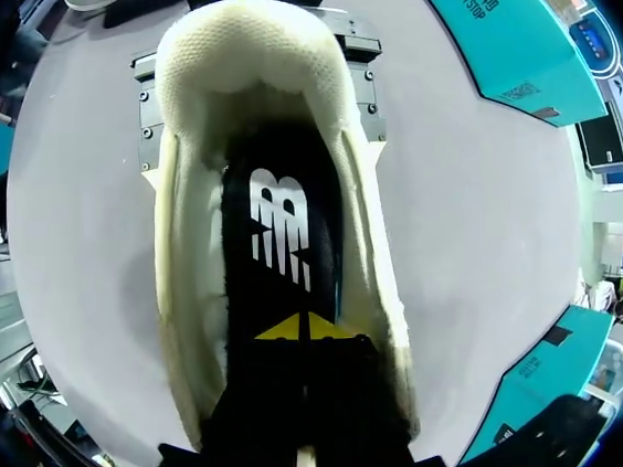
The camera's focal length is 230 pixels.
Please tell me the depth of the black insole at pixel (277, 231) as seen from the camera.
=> 10.9 centimeters
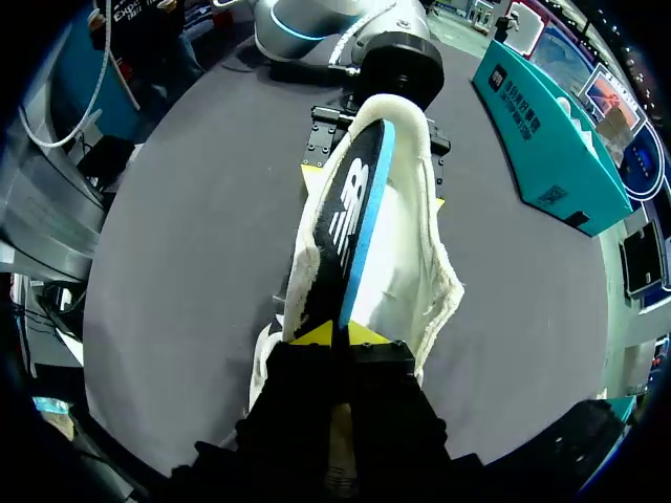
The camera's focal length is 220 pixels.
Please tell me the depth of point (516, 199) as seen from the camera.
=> 24.1 centimeters
